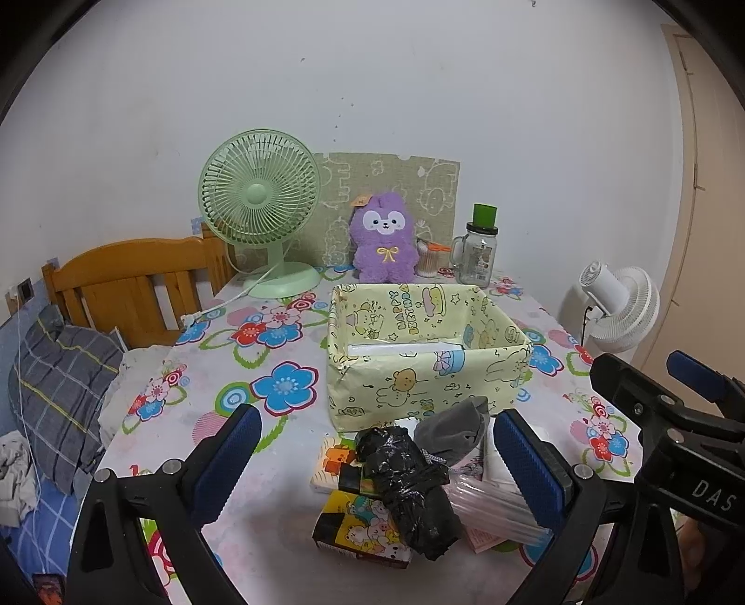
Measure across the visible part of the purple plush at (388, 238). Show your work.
Actual size ≈ 13.1 cm
Opposite edges: (353, 242), (414, 236)
Size in pixels = √((414 − 353)² + (242 − 236)²) = 61 px
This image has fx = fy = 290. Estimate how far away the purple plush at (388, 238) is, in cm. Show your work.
Depth = focal length × actual size / size in pixels = 290 × 13.1 / 61 = 62.3 cm
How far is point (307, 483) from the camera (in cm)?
22.4
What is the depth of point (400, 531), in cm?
16.1
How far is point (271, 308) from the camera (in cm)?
50.4
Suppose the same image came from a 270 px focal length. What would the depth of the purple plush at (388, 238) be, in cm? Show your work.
Depth = focal length × actual size / size in pixels = 270 × 13.1 / 61 = 58.0 cm
